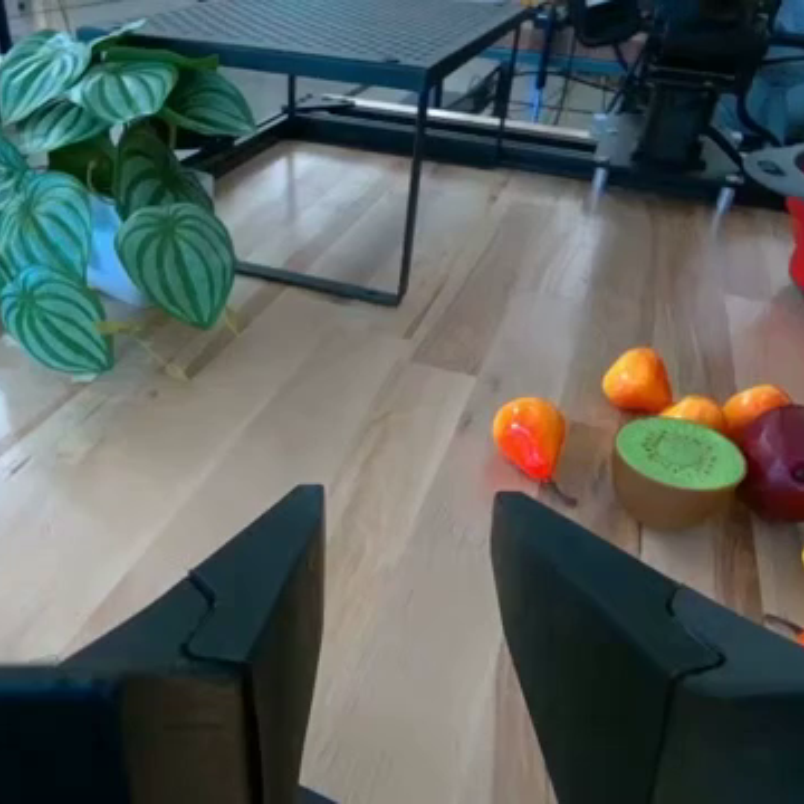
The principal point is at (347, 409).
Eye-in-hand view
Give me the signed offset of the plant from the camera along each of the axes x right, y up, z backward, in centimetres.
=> (-12.1, 15.3, -35.5)
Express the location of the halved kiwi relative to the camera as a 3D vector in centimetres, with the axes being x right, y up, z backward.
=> (13.1, -2.1, -28.5)
